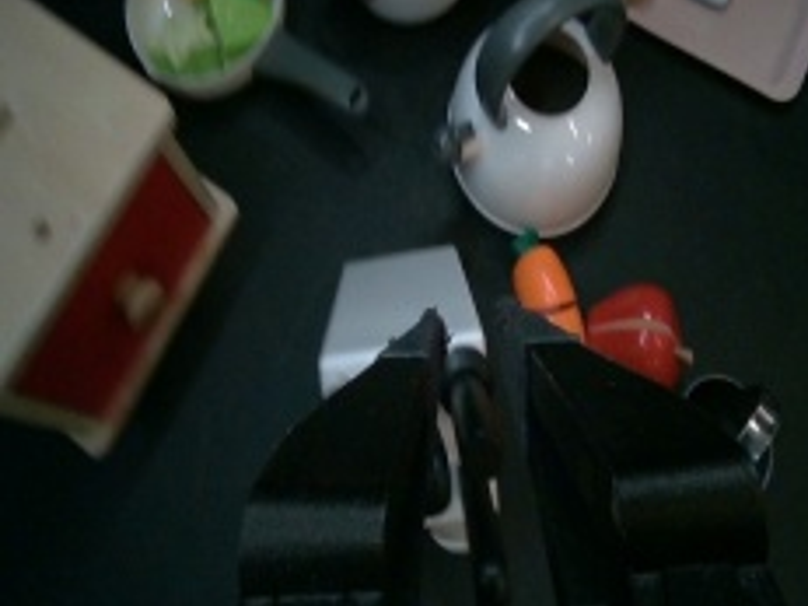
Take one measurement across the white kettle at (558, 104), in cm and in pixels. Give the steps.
Physical size ≈ 11.4 cm
Edges: (454, 101), (621, 106)
Apparent size = √((621 - 454)² + (106 - 101)²) = 167 px
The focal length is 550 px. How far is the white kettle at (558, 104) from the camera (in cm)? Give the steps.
Depth = focal length × physical size / apparent size = 550 × 11.4 / 167 = 37.5 cm
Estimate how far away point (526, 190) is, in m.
0.36
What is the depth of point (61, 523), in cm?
35.6
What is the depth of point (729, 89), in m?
0.43
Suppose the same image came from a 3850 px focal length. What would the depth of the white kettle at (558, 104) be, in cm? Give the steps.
Depth = focal length × physical size / apparent size = 3850 × 11.4 / 167 = 262.8 cm
